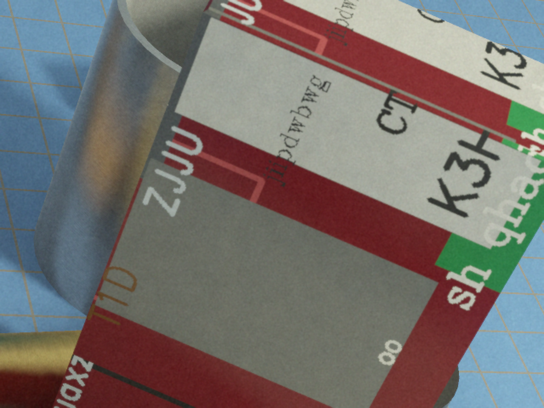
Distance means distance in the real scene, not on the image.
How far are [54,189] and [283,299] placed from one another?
17.1 cm

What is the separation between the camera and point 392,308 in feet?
1.356

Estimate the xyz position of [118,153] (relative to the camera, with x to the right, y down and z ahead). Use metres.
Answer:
(-0.048, -0.016, 0.533)

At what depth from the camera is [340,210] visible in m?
0.400

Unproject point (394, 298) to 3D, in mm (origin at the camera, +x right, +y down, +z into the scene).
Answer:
(30, 23, 411)

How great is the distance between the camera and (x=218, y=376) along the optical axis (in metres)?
0.439

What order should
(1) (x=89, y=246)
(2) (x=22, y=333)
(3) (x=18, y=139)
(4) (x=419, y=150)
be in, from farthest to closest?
1. (3) (x=18, y=139)
2. (1) (x=89, y=246)
3. (2) (x=22, y=333)
4. (4) (x=419, y=150)

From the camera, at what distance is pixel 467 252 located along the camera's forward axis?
1.306ft

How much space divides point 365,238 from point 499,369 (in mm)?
234

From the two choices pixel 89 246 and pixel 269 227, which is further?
pixel 89 246

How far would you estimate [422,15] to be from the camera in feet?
1.335

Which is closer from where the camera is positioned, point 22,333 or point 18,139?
point 22,333

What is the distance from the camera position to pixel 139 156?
1.736ft

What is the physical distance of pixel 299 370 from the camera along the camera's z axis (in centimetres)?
43.1

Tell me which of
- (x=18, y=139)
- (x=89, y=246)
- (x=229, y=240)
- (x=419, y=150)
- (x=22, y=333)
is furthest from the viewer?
(x=18, y=139)

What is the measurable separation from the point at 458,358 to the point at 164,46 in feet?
0.675

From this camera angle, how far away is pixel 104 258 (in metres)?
0.556

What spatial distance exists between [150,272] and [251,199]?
0.037 meters

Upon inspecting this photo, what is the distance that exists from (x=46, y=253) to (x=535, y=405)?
185mm

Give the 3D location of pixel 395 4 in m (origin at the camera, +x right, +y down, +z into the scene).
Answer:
(0.030, -0.048, 0.406)

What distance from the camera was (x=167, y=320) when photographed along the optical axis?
432 mm

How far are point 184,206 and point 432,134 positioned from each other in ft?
0.216
